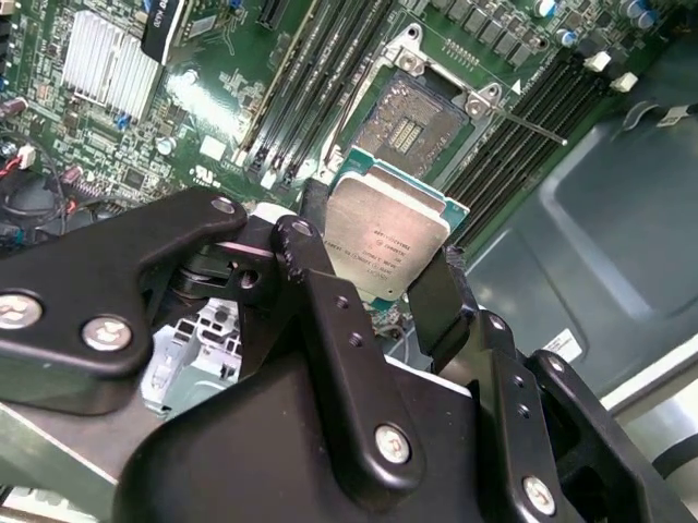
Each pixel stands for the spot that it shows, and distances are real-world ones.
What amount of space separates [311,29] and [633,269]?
0.195 meters

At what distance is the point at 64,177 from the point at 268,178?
0.134 metres

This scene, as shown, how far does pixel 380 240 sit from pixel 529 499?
9.3cm

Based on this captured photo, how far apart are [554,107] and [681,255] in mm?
111

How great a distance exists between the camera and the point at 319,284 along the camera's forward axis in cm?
8.9

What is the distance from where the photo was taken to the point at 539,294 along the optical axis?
0.232 meters

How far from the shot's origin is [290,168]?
0.266m

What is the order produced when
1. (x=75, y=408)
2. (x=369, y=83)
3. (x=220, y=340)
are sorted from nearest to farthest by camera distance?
1. (x=75, y=408)
2. (x=369, y=83)
3. (x=220, y=340)

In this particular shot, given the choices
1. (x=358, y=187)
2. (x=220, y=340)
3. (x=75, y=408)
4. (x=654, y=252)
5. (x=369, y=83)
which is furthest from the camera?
(x=220, y=340)

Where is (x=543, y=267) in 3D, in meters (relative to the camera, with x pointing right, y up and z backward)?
(0.109, -0.005, -0.239)

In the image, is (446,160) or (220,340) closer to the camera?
(446,160)

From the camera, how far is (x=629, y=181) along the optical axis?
0.710 feet

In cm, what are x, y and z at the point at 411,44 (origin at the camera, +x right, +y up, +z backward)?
(3.4, 11.4, -22.8)

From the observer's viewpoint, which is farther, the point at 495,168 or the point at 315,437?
the point at 495,168

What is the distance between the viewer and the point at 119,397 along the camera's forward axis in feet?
0.198

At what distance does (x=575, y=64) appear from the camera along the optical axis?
8.70 inches

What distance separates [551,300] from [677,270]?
5.9cm

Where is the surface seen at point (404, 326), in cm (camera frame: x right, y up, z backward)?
(4.4, -5.3, -33.8)

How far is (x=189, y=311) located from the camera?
0.334 ft

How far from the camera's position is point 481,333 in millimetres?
114

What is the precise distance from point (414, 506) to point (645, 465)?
0.061 meters

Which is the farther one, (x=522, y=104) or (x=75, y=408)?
(x=522, y=104)

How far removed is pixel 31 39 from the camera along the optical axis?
0.754 feet
